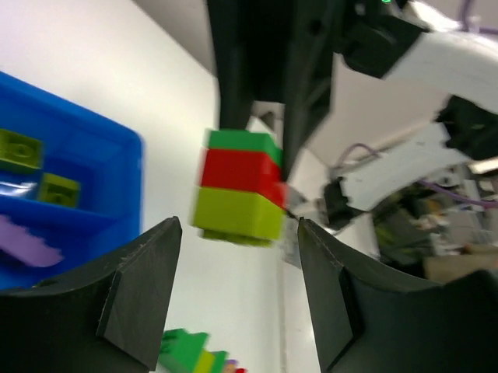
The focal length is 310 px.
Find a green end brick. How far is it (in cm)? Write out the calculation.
Position in the image: (21, 157)
Edges: (21, 134), (21, 173)
Apparent span = 173 - 134 = 39 px
Physical span: about 3.6 cm
Depth = focal length * physical span / apparent span = 310 * 3.6 / 39 = 28.6 cm
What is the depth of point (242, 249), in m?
0.518
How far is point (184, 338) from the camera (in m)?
0.337
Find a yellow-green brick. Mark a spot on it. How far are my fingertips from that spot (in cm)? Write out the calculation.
Where the fingertips would meet: pixel (238, 224), depth: about 14.9 cm
Yellow-green brick: pixel (223, 210), depth: about 13.7 cm
Ahead = object depth - fingertip depth = 13.7 - 14.9 = -1.2 cm
Right of the fingertips: about -0.6 cm
Down from the fingertips: about -0.8 cm
Total distance = sqrt(ahead^2 + right^2 + down^2) = sqrt((-1.2)^2 + (-0.6)^2 + (-0.8)^2) = 1.6 cm
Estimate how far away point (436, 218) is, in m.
3.215
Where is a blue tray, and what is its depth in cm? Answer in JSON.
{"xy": [89, 149], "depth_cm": 32.0}
